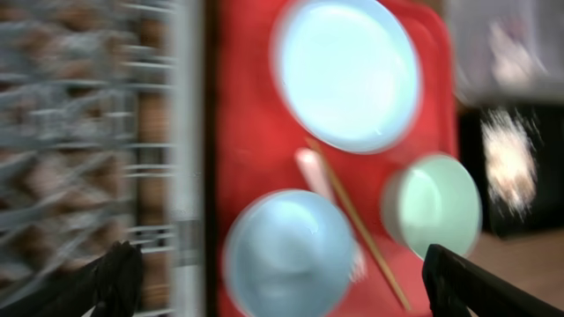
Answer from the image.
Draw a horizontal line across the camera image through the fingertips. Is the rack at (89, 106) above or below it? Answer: above
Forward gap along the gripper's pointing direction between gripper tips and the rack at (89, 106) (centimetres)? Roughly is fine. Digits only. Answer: 16
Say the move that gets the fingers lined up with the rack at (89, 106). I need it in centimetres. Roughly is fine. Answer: 16 left, 1 up
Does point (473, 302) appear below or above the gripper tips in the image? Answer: below
